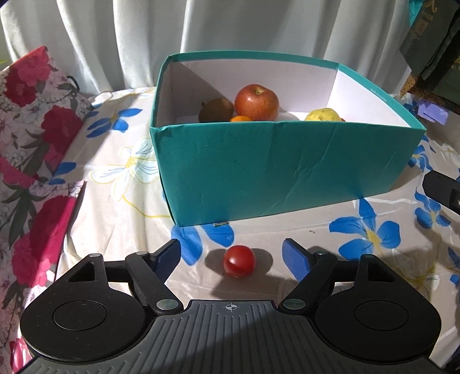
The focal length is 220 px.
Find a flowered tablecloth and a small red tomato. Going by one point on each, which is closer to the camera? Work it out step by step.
Flowered tablecloth: at (121, 161), depth ≈ 25.7 cm
Small red tomato: at (239, 261), depth ≈ 16.1 cm
Comparison: 16.1 < 25.7
Closer: small red tomato
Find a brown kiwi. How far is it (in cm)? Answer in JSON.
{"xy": [216, 109], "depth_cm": 28.5}
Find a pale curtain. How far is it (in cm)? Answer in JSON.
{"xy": [115, 43], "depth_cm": 33.1}
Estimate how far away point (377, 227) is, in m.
0.206
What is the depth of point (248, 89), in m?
0.280
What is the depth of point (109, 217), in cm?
20.0
